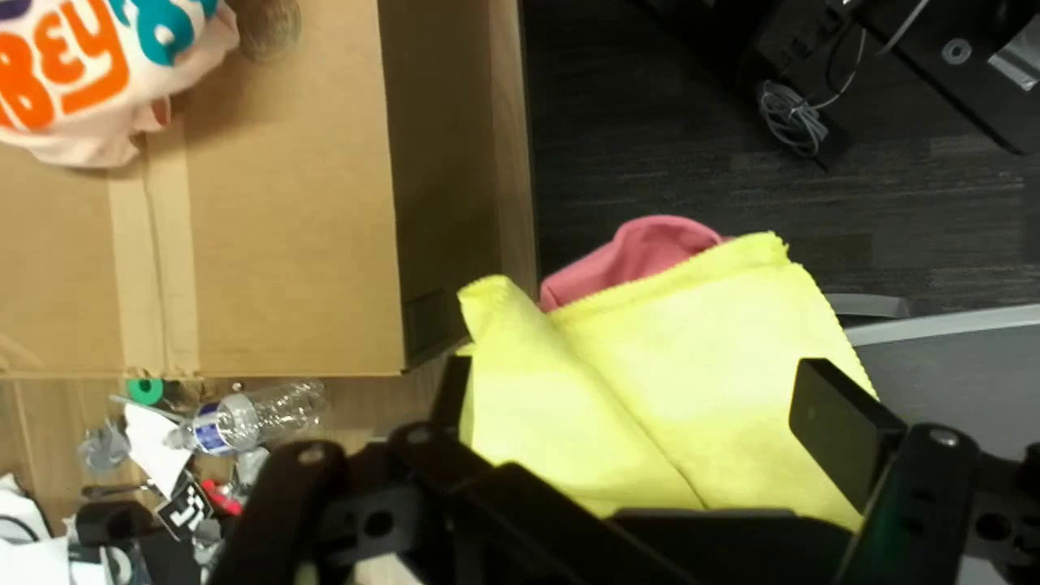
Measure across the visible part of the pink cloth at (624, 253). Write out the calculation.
Physical size ≈ 7.1 cm
Edge pixels: (541, 284), (705, 225)
Size in pixels = √((705 - 541)² + (284 - 225)²) = 174 px
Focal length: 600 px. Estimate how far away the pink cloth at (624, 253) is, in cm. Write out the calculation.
Depth = focal length × physical size / size in pixels = 600 × 7.1 / 174 = 24.5 cm
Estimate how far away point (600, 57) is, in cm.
128.3
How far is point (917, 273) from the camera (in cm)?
120.1
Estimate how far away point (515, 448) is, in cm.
22.1
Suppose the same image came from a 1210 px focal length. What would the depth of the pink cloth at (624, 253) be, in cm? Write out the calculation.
Depth = focal length × physical size / size in pixels = 1210 × 7.1 / 174 = 49.4 cm
